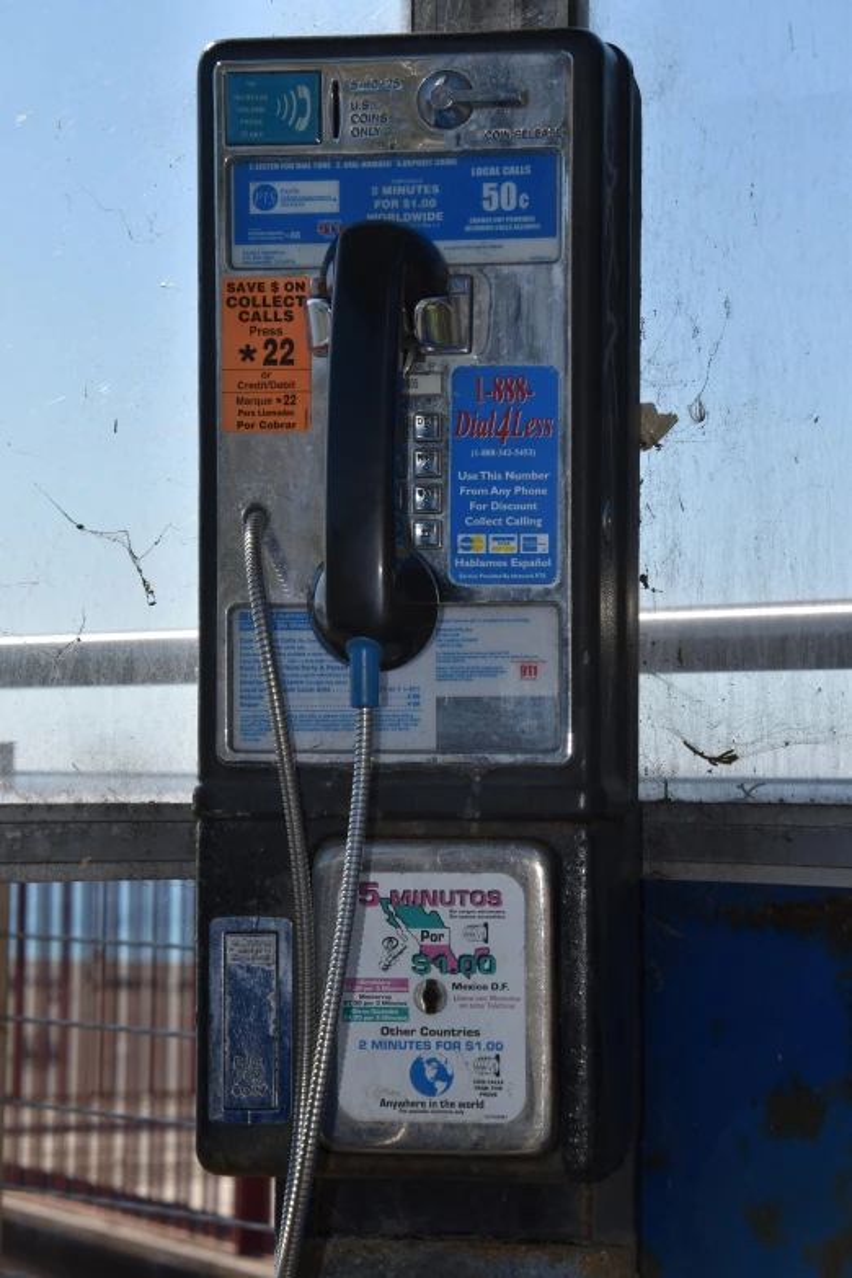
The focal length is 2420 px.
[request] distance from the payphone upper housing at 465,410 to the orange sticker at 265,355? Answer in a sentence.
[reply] Going straight from the payphone upper housing at 465,410 to the orange sticker at 265,355 covers 10.1 cm.
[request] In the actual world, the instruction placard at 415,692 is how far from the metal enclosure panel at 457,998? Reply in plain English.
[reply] Straight-line distance, the instruction placard at 415,692 to the metal enclosure panel at 457,998: 14.1 cm.
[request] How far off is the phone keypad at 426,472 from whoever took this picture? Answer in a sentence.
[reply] The distance from the camera to the phone keypad at 426,472 is 112.3 cm.
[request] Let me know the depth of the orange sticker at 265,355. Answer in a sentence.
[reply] The orange sticker at 265,355 has a depth from the camera of 114.3 cm.
